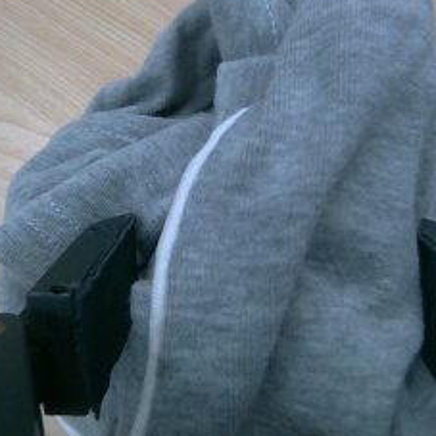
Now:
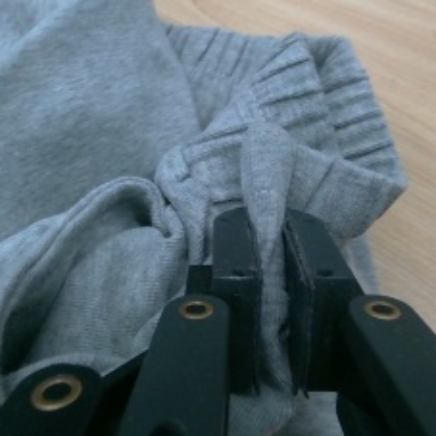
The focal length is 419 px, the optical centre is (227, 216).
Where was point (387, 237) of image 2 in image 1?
hidden
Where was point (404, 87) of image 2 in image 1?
hidden
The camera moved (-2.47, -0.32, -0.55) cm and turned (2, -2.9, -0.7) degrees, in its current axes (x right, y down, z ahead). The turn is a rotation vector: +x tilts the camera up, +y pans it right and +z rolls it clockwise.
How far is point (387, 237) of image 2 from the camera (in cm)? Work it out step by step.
Match in image 1: hidden, so can't triangulate
Depth ≈ 15.8 cm
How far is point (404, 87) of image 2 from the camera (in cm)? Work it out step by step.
Match in image 1: hidden, so can't triangulate
Depth ≈ 19.6 cm
